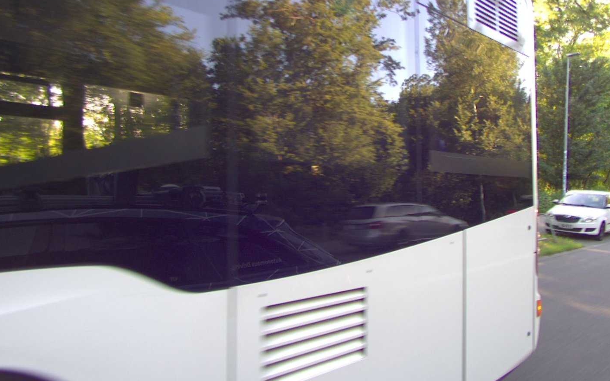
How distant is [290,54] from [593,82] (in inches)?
1144

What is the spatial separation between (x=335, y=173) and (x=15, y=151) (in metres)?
2.27

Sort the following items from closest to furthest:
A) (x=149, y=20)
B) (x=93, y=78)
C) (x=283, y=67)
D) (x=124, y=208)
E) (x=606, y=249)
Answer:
(x=124, y=208), (x=149, y=20), (x=93, y=78), (x=283, y=67), (x=606, y=249)

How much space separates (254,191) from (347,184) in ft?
1.35

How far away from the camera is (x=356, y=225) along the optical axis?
12287 millimetres

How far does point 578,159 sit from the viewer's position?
2724 cm

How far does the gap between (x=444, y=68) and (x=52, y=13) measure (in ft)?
5.82

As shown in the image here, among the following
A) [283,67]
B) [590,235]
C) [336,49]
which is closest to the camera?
[283,67]

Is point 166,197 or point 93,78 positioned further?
point 93,78

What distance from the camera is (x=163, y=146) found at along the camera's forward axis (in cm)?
1074

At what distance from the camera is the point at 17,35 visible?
2412mm

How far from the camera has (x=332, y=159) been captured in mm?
1705

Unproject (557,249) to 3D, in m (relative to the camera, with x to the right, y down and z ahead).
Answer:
(6.29, 1.40, 10.51)

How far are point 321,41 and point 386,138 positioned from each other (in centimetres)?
76

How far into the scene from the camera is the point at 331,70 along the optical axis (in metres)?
1.70

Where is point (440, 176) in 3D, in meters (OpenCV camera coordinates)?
(0.69, -0.07, 2.16)

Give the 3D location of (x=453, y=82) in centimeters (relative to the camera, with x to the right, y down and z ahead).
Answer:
(80, -56, 230)

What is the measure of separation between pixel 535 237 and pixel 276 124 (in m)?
12.2

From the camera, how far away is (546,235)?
12.3m

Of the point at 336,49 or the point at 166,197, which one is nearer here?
the point at 166,197

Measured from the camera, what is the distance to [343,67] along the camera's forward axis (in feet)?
5.71

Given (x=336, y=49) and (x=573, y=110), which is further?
(x=573, y=110)

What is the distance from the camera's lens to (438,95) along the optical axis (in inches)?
86.0
